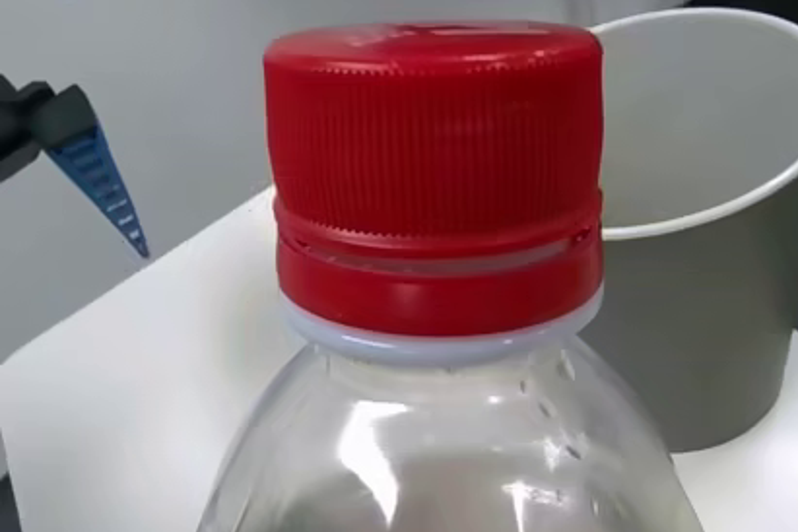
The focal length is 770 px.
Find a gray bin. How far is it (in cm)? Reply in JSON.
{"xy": [738, 270], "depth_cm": 39.2}
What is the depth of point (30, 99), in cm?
44.7
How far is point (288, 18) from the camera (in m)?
1.66
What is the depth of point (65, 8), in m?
1.42
